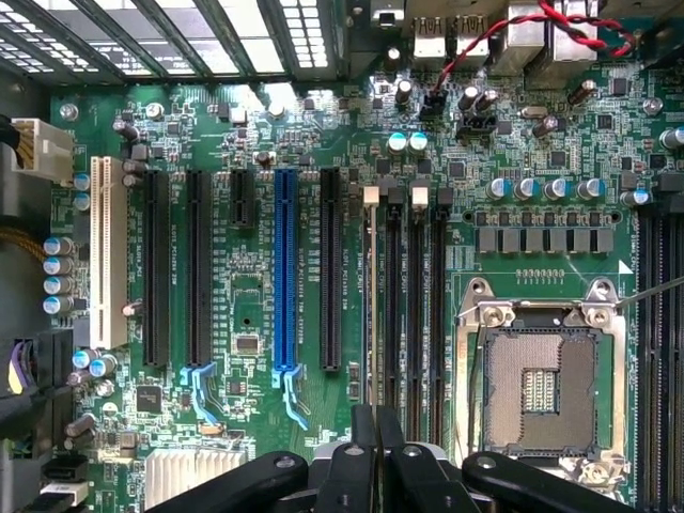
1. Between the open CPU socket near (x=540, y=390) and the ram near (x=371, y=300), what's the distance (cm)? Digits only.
8.7
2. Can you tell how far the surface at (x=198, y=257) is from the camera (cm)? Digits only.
19.6
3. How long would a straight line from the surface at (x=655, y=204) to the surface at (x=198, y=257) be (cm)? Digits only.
20.4
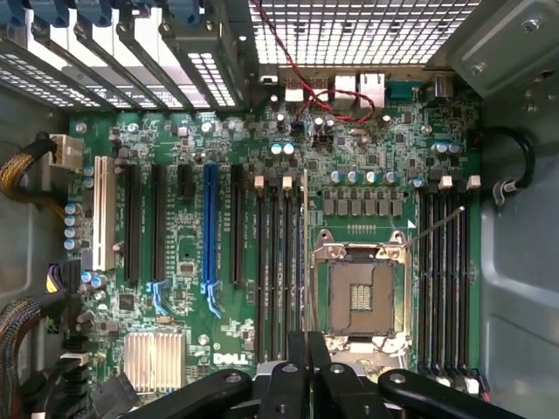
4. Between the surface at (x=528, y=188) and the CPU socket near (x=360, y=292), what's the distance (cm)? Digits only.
13.2
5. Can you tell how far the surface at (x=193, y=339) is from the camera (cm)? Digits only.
26.8
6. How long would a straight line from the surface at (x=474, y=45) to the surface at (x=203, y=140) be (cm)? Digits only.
19.0
